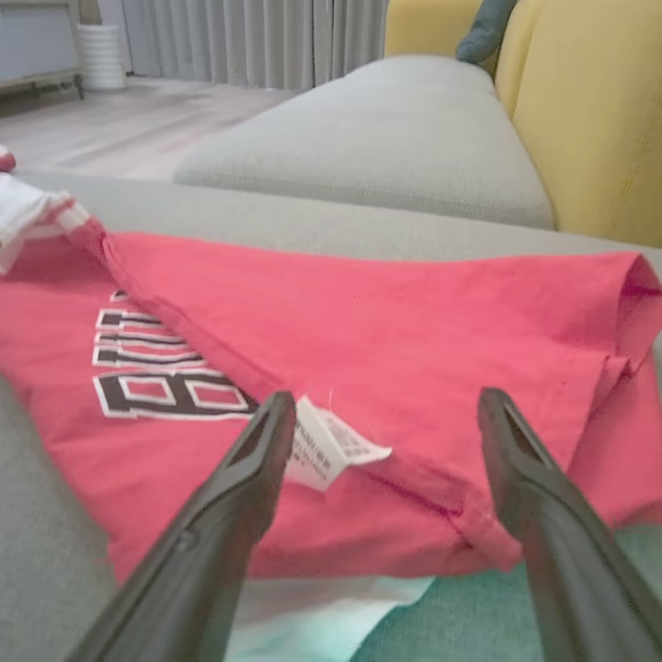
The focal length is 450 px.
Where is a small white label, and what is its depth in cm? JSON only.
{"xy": [331, 447], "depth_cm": 13.9}
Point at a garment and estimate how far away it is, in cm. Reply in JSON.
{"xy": [384, 336], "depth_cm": 22.1}
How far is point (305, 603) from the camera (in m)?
0.139
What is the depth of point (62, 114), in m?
2.343
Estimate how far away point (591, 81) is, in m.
0.616
